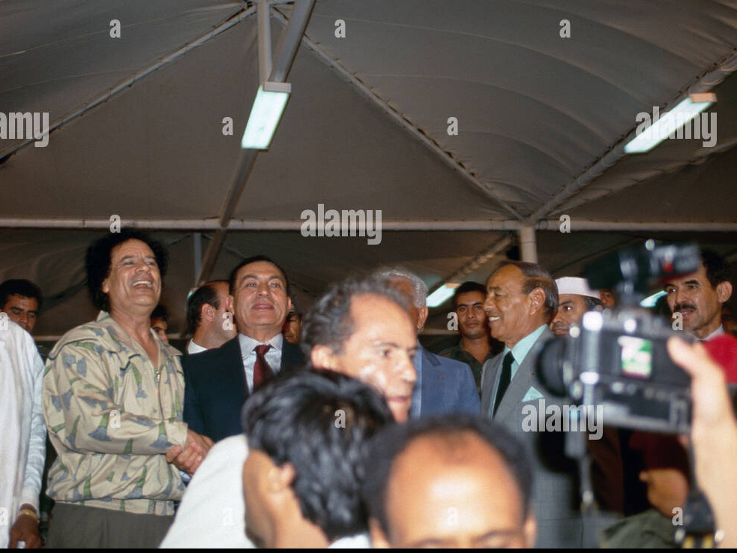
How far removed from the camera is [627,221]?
6.85 metres

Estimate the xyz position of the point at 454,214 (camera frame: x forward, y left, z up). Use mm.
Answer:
(6586, -711, 508)

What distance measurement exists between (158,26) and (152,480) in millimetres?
2774

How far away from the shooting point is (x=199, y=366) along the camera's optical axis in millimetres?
2853

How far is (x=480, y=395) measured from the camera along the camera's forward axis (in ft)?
11.1

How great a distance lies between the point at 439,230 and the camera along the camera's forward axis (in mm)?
6717

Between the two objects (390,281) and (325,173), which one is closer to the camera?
(390,281)

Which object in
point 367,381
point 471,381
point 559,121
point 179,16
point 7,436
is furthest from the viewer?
point 559,121

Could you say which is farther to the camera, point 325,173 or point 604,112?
point 325,173

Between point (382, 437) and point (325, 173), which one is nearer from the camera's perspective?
point (382, 437)

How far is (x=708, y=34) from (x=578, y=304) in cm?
161

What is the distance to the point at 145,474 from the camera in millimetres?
2487

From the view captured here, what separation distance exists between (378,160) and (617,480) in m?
3.85

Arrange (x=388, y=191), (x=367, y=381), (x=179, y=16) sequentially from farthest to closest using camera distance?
(x=388, y=191) > (x=179, y=16) > (x=367, y=381)

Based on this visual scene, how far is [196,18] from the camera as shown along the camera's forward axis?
4316mm

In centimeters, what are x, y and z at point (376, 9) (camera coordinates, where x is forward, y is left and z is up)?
(428, -4, 144)

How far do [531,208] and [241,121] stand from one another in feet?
8.01

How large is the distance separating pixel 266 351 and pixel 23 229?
3.98 meters

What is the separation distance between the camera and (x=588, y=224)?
21.9ft

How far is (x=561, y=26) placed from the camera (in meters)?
4.34

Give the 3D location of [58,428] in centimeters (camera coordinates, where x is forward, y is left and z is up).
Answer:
(243, 95, -47)

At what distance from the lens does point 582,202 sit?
6.33 metres

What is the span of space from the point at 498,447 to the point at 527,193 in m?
5.17
